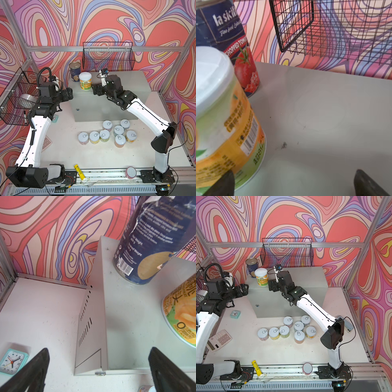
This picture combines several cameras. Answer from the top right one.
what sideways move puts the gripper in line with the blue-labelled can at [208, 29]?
Left: 3.0in.
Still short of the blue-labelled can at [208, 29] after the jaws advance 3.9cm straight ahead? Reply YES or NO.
YES.
